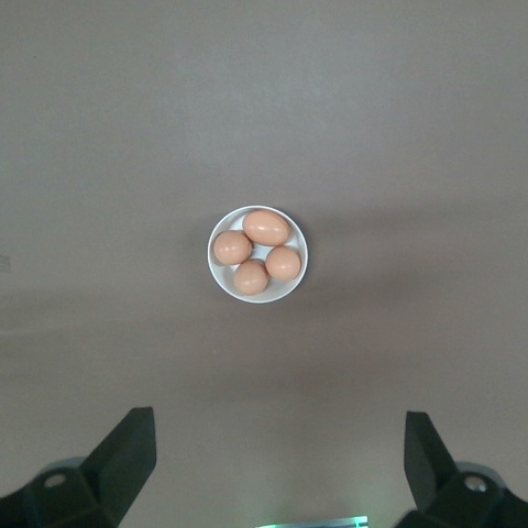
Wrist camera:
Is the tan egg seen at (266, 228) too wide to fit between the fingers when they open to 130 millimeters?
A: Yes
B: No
B
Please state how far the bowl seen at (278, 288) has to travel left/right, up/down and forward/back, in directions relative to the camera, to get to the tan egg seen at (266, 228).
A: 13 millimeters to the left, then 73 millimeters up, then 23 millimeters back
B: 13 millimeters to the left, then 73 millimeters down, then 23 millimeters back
A
